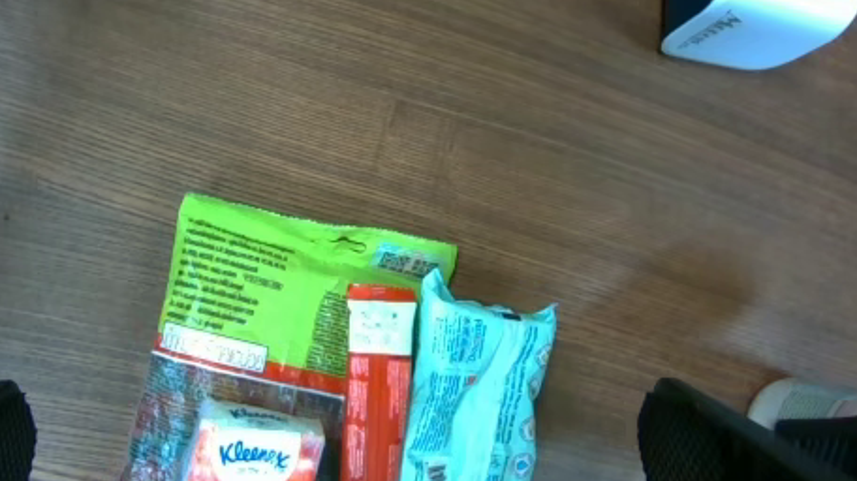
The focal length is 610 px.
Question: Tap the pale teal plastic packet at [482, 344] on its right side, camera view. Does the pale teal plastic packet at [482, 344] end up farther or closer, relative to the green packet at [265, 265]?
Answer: closer

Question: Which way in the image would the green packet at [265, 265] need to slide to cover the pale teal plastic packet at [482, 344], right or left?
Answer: right

